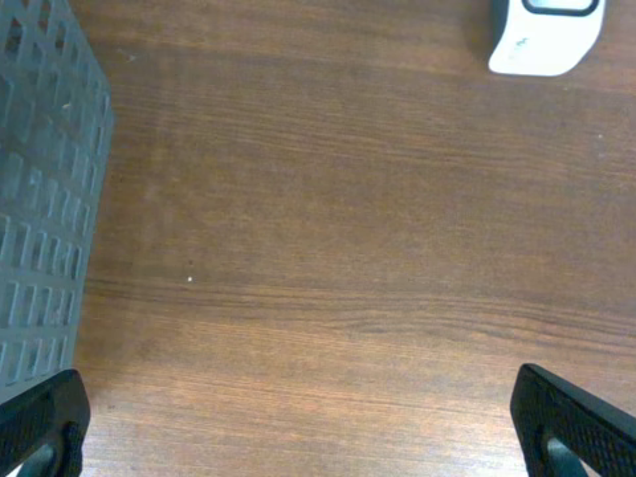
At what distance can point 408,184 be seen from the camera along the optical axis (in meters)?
0.435

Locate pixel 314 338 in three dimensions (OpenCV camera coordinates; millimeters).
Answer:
(-3, 93, 399)

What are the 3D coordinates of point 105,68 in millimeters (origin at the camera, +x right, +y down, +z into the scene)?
(-223, -179, 441)

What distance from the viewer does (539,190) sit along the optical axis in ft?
1.452

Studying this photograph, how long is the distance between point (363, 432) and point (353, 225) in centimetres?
19.0

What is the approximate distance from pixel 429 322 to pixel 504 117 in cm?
23.1

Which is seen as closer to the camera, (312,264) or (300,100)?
(312,264)

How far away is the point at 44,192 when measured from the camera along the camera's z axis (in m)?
0.296

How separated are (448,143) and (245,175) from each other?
210 millimetres

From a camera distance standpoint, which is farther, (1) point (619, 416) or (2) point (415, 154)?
(2) point (415, 154)

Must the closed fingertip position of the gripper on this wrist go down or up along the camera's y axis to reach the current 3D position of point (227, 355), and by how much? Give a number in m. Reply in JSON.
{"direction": "down", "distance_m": 0.073}

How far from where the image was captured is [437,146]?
0.446 m

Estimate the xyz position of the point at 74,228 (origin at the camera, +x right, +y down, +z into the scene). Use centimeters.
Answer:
(-20.6, -0.8, 35.7)

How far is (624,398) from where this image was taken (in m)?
0.405

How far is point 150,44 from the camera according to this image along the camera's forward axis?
45.0 cm

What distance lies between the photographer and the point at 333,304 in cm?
40.7

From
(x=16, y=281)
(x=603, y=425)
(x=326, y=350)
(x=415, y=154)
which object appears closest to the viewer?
(x=603, y=425)

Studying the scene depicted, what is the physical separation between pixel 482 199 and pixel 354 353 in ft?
0.655

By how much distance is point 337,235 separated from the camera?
16.55 inches

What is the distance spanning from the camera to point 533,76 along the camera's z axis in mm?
469

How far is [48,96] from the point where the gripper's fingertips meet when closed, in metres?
0.294

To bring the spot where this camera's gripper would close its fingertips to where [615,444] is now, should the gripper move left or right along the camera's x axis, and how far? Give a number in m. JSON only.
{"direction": "right", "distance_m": 0.050}

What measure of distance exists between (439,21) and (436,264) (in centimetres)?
27.0

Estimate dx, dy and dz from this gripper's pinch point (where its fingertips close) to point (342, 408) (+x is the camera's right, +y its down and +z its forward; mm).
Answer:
(26, 120, 293)

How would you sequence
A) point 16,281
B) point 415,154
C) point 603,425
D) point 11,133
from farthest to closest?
point 415,154, point 16,281, point 11,133, point 603,425

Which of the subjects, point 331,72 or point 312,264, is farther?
point 331,72

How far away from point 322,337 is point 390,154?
0.194m
